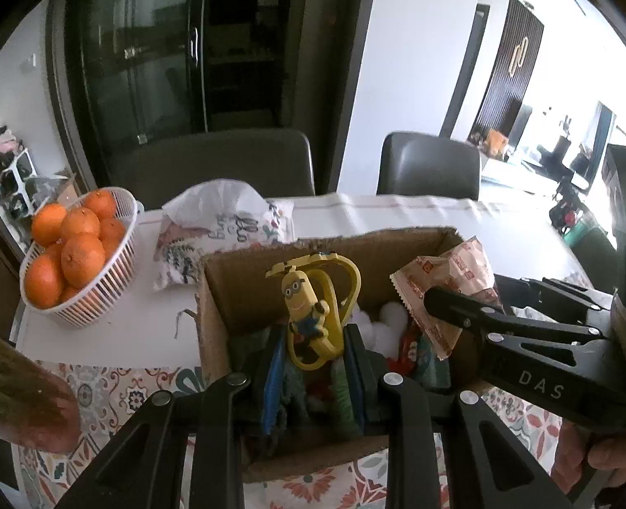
How far away from the viewer does the point at x=283, y=118 sit? Measure in inches. Round it. -> 52 inches
Can you tell how far the point at x=467, y=232 is from the camera? Measure in inches. Round it. -> 19 inches
Is the distance from the camera to the point at x=118, y=261 smaller than the distance from the camera to the point at x=414, y=399? -> no
Guess how far the point at x=282, y=68 is from the lens. Measure in inches. Round it. -> 43 inches
How far into the scene is the point at x=455, y=280, counting from the camera? Measure in inches. Round it. -> 5 inches
